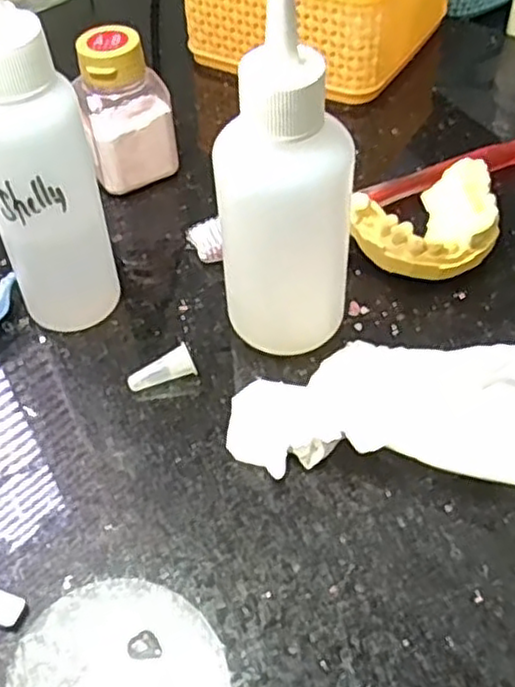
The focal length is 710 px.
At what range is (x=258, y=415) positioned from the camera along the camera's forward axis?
25.2cm

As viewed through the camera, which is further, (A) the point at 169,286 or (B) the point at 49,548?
(A) the point at 169,286

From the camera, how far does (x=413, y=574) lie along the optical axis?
227mm

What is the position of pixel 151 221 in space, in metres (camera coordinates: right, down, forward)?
(-0.051, -0.059, 0.340)

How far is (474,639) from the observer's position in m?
0.214

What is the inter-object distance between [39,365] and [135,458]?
61mm

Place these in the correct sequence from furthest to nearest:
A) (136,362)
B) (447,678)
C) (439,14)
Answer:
(439,14)
(136,362)
(447,678)

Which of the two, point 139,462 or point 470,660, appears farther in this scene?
point 139,462

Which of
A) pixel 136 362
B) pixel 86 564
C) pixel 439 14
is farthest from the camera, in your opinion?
pixel 439 14

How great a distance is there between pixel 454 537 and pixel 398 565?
0.021 metres

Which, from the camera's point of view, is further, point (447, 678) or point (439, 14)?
point (439, 14)

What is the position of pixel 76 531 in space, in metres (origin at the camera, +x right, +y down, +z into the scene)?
(-0.060, 0.062, 0.239)

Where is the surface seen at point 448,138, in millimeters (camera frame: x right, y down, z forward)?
(100, -108, 372)

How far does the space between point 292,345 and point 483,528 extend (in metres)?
0.093

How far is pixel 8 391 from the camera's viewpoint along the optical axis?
0.278 meters

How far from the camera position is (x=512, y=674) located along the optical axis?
0.208 metres

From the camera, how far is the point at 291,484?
0.811ft

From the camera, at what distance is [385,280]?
308mm

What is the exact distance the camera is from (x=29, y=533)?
0.785 ft

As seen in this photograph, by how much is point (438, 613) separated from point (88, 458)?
0.417 feet

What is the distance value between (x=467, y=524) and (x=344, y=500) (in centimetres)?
4.0

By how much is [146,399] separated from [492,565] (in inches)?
5.24

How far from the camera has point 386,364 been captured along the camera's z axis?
272 mm
